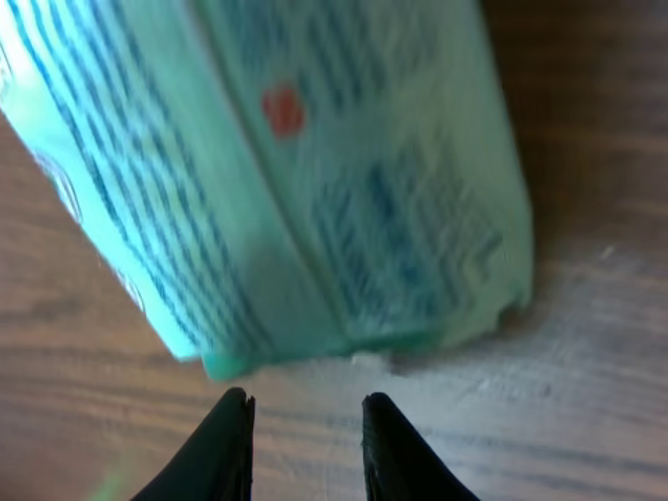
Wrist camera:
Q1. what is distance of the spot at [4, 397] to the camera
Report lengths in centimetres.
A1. Depth: 17.6 centimetres.

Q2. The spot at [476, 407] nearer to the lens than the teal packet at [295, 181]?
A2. no

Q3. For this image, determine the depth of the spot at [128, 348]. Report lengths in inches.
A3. About 5.2 inches.

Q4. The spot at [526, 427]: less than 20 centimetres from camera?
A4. yes

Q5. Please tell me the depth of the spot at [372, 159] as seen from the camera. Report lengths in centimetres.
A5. Around 6.2 centimetres.

